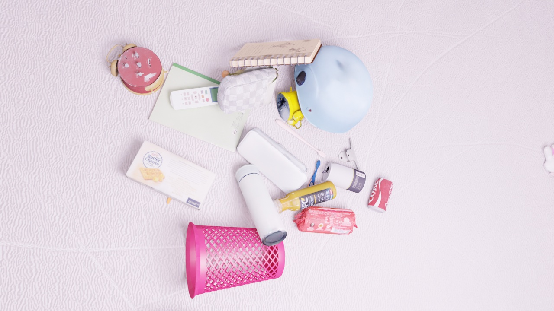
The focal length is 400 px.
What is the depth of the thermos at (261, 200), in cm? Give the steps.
Opposite edges: (244, 165), (277, 244)
Physical span parallel to the image plane ≈ 22.1 cm
Span in pixels = √((277 − 244)² + (244 − 165)²) = 86 px
Depth = focal length × physical span ÷ span in pixels = 400 × 22.1 ÷ 86 = 102.8 cm
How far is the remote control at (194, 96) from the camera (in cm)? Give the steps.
Opposite edges: (169, 100), (217, 95)
Physical span parallel to the image plane ≈ 13.3 cm
Span in pixels = √((217 − 169)² + (100 − 95)²) = 48 px
Depth = focal length × physical span ÷ span in pixels = 400 × 13.3 ÷ 48 = 110.8 cm
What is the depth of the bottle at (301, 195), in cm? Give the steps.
Opposite edges: (276, 207), (335, 187)
Physical span parallel to the image plane ≈ 16.8 cm
Span in pixels = √((335 − 276)² + (207 − 187)²) = 62 px
Depth = focal length × physical span ÷ span in pixels = 400 × 16.8 ÷ 62 = 108.4 cm
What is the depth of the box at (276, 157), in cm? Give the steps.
Opposite edges: (244, 135), (302, 185)
Physical span parallel to the image plane ≈ 21.9 cm
Span in pixels = √((302 − 244)² + (185 − 135)²) = 77 px
Depth = focal length × physical span ÷ span in pixels = 400 × 21.9 ÷ 77 = 113.8 cm
